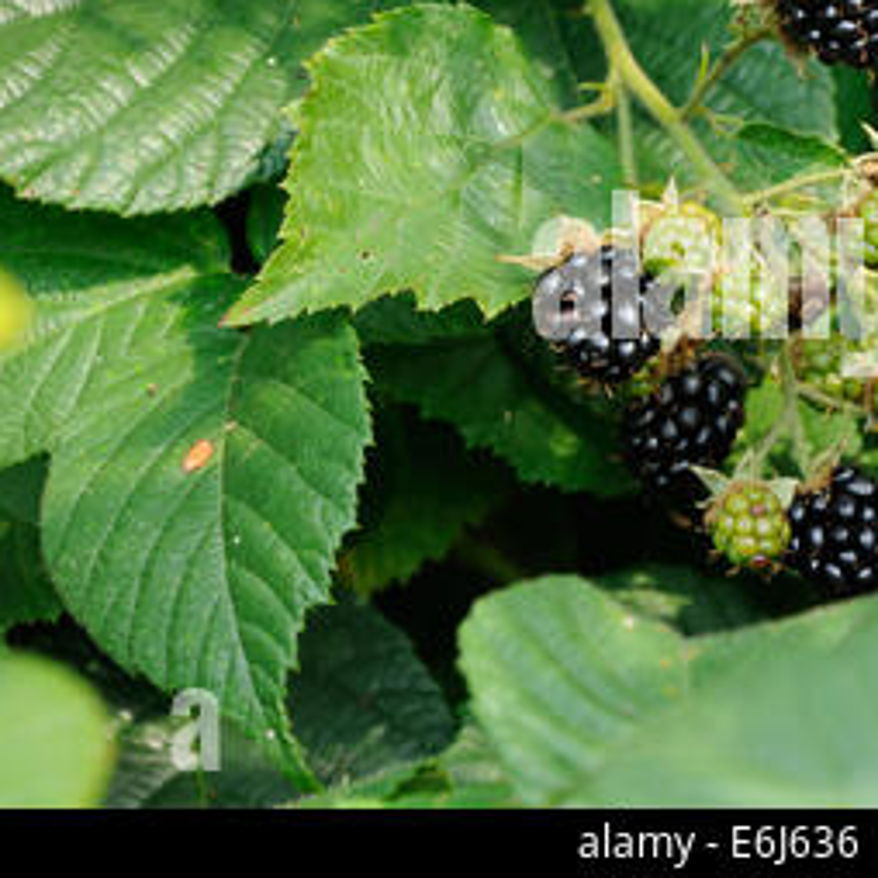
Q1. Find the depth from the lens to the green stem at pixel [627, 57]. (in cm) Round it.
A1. 36 centimeters

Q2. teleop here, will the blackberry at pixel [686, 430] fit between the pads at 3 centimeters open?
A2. yep

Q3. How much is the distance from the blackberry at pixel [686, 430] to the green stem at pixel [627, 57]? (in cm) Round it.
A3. 7 centimeters

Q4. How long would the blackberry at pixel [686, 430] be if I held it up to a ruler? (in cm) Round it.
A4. 2 centimeters

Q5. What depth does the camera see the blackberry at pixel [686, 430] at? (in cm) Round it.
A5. 32 centimeters

